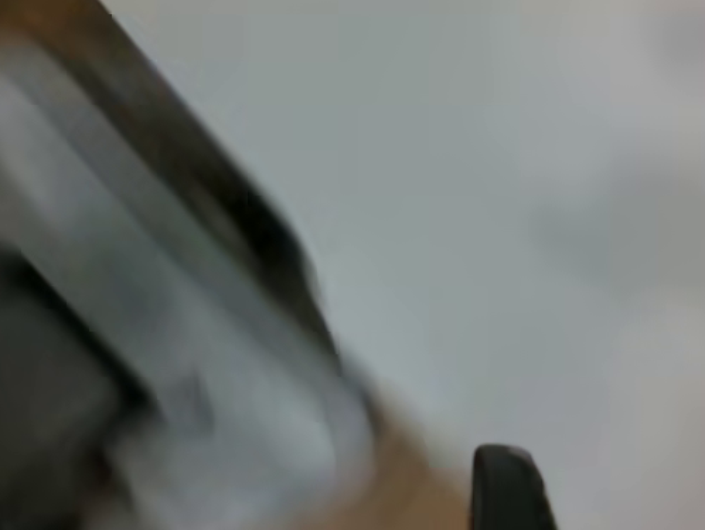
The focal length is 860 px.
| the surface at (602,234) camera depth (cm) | 33.3 |
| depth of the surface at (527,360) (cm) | 36.0 |
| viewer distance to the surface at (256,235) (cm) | 37.1 |
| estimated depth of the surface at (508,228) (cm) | 34.2 |
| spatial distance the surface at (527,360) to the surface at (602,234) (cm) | 6.2 |
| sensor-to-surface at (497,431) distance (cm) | 37.6 |
